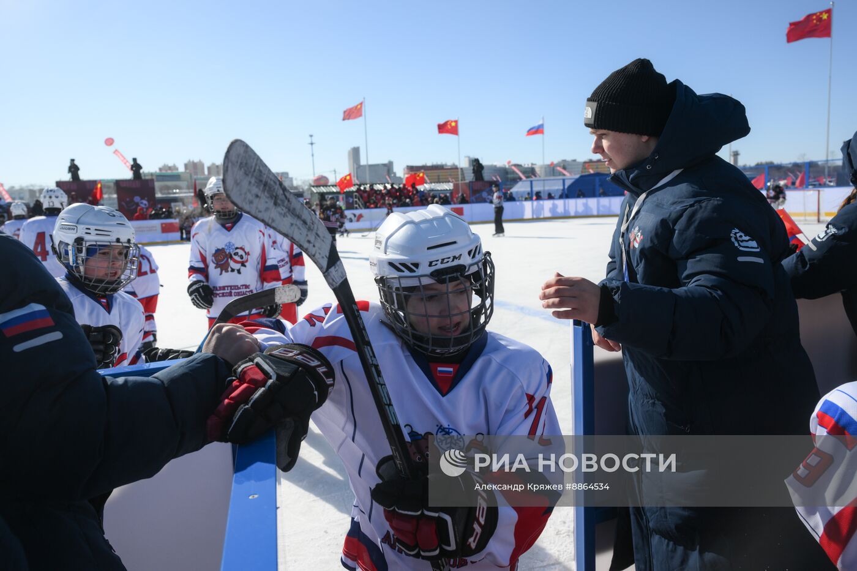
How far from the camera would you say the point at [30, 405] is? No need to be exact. 0.8 meters
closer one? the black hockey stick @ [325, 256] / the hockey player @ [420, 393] the black hockey stick
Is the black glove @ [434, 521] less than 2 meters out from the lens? yes
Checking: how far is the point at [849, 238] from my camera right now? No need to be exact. 1.5 meters
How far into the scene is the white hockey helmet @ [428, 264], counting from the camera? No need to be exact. 1.2 meters
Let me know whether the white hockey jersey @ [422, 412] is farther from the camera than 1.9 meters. no
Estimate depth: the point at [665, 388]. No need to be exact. 1.2 meters
